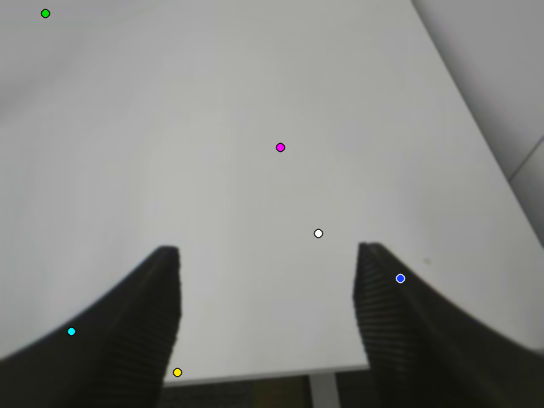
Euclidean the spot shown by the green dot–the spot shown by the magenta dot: 18.1 in.
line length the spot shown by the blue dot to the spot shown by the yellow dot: 12.0 in.
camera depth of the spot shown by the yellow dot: 13.7 in.
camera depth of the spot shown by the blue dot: 3.7 in.
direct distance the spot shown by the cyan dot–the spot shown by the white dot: 14.8 in.
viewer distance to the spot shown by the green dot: 26.2 in.
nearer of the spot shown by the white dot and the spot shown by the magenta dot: The spot shown by the white dot.
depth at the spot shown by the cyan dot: 3.0 in.
